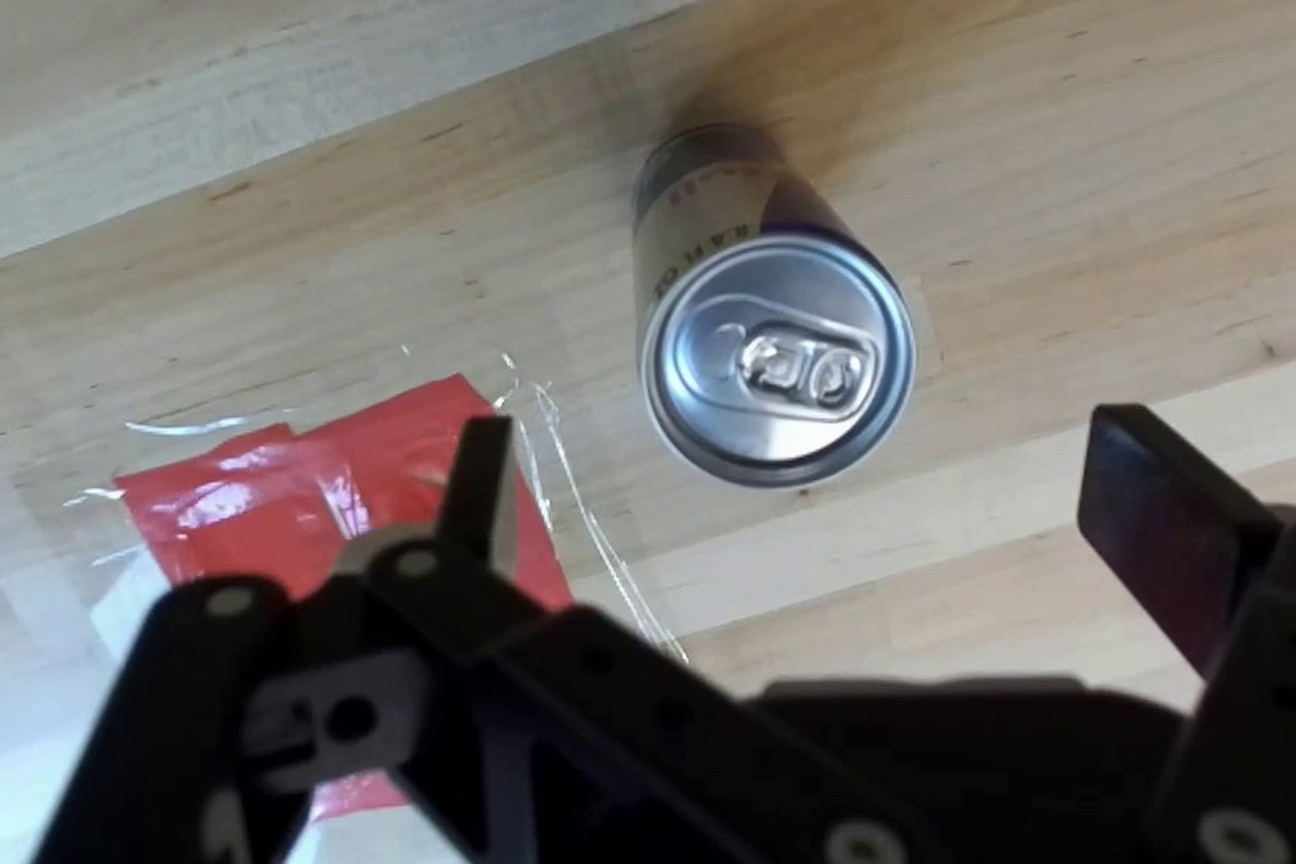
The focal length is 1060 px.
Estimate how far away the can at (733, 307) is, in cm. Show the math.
Real size ≈ 4.9 cm
Endpoints: (638, 312), (901, 299)
Apparent size = √((901 - 638)² + (312 - 299)²) = 263 px
Distance = focal length × real size / apparent size = 1060 × 4.9 / 263 = 19.7 cm
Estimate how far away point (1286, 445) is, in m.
0.348
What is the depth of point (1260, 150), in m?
0.317
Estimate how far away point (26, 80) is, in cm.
31.6
